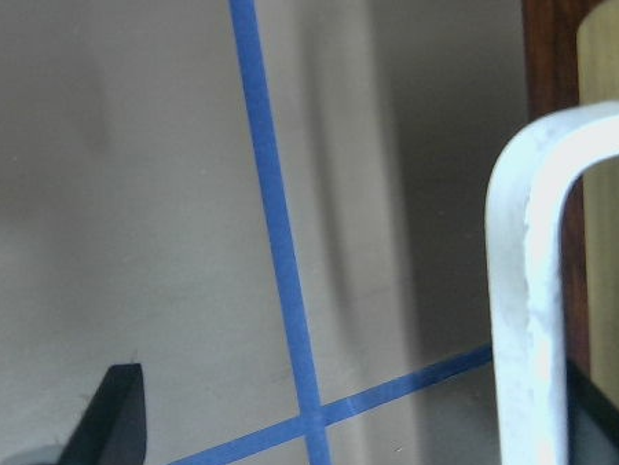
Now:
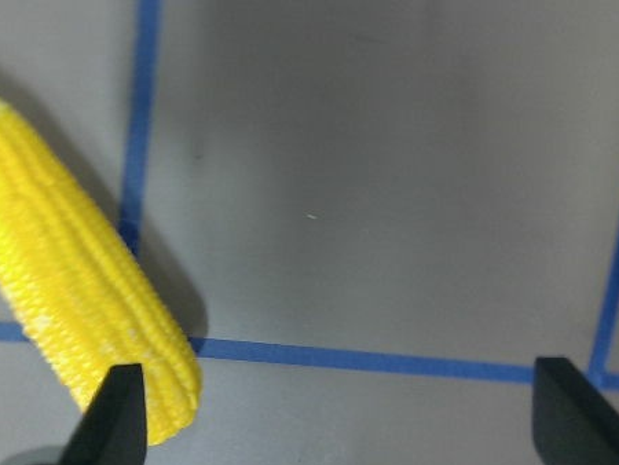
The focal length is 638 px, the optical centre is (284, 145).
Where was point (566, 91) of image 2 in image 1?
[148, 118]
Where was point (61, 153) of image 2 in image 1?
out of view
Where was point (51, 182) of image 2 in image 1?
out of view
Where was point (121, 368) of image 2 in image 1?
on the gripper
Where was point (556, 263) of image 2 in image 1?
[221, 316]
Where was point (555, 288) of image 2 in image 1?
[231, 343]
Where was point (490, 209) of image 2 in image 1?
[111, 288]
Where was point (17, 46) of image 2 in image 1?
out of view
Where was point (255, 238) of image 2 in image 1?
out of view
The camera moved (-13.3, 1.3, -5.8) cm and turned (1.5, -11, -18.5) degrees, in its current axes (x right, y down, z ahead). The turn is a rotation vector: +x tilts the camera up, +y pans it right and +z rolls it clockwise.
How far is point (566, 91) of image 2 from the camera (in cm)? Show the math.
Match in image 1: (148, 118)
Lens distortion: small
Without the rotation = (148, 118) rotated by (-1.5, 11, 18.5) degrees = (283, 113)
Parallax in x = 283 − 566 = -283 px
Pixels from centre = 283 − 284 = -1 px
Depth = (focal length × move right − pixels from centre × move ahead) ÷ parallax = (638 × (-13.3) − (-1) × (-5.8)) ÷ (-283) = (-8485.4 − 5.8) ÷ (-283) = -8491.2 ÷ (-283) = 30.0 cm
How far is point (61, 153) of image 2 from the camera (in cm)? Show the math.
Match in image 1: out of view, so can't triangulate
Depth ≈ 28.1 cm
